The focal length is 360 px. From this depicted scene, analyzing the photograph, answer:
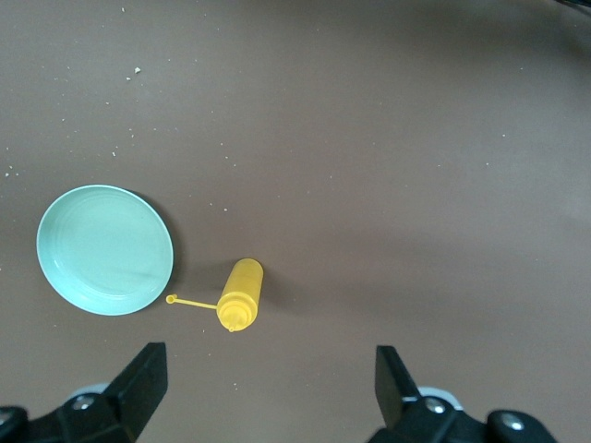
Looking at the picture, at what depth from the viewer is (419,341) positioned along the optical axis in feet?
1.896

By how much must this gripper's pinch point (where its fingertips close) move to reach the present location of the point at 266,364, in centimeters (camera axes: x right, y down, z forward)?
(-4.1, 17.2, 42.1)

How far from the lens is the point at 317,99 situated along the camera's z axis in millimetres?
506

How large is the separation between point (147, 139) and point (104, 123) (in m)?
0.064

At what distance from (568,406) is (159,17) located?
2.917 feet

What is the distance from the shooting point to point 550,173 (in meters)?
0.529

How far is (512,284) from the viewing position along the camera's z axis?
56.2cm

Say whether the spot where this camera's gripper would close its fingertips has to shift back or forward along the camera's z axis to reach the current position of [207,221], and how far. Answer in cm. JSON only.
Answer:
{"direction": "forward", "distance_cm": 37.4}

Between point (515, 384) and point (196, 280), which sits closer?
point (196, 280)

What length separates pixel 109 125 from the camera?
509 mm

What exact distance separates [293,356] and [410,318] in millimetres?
199

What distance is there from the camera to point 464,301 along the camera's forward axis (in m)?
0.566

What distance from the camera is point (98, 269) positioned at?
0.547m

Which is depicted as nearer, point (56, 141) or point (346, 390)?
point (56, 141)

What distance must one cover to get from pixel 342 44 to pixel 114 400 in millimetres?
501

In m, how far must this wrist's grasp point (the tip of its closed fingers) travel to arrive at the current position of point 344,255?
0.394

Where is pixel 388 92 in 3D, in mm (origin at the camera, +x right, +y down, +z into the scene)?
(128, -185, 505)

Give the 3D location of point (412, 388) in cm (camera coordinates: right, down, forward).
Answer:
(3.7, 5.4, 11.5)

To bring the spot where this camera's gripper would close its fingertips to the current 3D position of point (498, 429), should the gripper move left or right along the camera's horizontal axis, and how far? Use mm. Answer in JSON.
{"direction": "right", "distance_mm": 63}

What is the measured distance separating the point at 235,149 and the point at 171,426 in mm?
481

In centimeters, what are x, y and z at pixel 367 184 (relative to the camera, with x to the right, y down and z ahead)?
(10.4, -5.8, 52.9)

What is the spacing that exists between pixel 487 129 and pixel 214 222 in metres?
0.424

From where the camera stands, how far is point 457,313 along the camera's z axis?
56.9 centimetres

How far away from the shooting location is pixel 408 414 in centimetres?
10.1

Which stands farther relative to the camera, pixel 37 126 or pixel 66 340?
pixel 66 340
